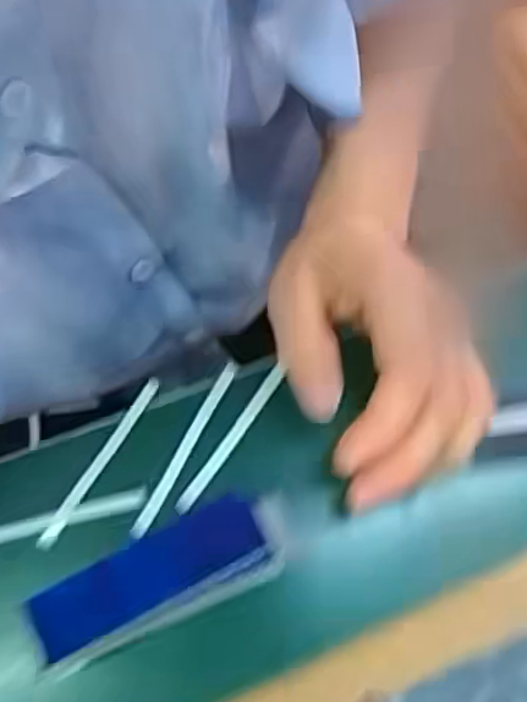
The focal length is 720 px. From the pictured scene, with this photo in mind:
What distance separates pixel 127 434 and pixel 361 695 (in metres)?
0.137

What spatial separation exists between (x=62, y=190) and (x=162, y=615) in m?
0.167

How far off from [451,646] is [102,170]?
226mm

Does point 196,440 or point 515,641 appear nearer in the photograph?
point 515,641

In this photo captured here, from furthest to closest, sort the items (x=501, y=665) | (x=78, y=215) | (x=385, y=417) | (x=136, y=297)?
(x=136, y=297) > (x=78, y=215) > (x=501, y=665) > (x=385, y=417)

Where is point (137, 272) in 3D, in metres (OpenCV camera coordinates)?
(-0.059, -0.037, 0.334)

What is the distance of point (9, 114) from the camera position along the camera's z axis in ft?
0.710

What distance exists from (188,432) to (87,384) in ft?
0.195

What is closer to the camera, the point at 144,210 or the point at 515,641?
the point at 515,641

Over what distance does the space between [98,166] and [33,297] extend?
0.187 feet

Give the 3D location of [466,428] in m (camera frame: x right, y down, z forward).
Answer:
(0.073, 0.028, 0.258)

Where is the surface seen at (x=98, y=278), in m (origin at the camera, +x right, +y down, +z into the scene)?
(-0.072, -0.032, 0.314)

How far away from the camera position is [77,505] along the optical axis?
29.9cm

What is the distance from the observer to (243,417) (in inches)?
12.34

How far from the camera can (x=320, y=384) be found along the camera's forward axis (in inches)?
12.52

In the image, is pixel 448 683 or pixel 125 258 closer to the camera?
pixel 448 683

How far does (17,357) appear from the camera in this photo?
28.6 centimetres

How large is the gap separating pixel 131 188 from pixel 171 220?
0.027 m

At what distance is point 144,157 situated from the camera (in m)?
0.278

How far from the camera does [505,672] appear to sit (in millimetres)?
265

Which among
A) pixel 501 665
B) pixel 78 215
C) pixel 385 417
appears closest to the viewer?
pixel 385 417

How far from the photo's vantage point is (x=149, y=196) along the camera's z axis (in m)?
0.299

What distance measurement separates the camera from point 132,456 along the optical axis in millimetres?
309
